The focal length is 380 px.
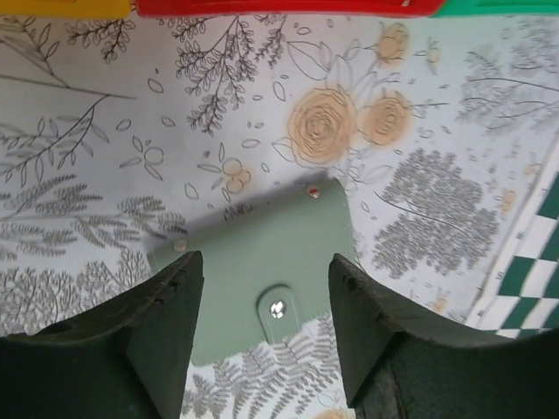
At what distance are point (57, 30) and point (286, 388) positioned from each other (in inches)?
9.48

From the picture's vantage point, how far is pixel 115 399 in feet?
0.216

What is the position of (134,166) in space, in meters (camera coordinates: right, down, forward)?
(-0.063, -0.019, 0.161)

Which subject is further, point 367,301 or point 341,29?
point 341,29

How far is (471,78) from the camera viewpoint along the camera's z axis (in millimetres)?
225

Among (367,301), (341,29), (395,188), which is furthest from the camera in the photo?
(395,188)

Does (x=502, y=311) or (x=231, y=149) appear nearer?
(x=231, y=149)

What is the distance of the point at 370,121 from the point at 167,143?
0.357 feet

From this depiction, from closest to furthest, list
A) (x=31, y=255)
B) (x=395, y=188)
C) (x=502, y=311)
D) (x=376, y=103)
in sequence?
(x=31, y=255) → (x=376, y=103) → (x=395, y=188) → (x=502, y=311)

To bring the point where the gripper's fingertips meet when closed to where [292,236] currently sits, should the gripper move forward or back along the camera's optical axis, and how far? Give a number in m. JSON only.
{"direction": "forward", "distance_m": 0.047}

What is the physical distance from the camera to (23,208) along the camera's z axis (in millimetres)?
148

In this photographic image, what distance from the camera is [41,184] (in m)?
0.148

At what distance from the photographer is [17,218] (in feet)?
0.487

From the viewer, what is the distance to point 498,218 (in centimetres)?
28.8

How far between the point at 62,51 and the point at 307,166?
11.9cm

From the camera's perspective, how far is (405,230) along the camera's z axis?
0.814 feet

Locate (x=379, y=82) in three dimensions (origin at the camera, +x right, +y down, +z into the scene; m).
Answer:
(0.052, -0.067, 0.199)

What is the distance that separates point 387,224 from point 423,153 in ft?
0.160

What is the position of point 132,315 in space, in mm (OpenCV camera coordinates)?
(-32, 23, 81)

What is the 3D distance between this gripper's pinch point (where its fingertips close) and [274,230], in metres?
0.044

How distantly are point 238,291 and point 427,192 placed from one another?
13.8 centimetres

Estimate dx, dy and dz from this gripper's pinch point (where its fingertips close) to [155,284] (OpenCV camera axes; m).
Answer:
(-0.029, 0.001, -0.044)

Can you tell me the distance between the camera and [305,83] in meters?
0.181

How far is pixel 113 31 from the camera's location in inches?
5.52

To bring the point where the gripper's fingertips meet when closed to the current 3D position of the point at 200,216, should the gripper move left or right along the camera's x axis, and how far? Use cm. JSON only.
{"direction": "left", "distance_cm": 3.2}

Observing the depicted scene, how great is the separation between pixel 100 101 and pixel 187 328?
9.5 centimetres

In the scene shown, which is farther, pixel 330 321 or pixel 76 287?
pixel 330 321
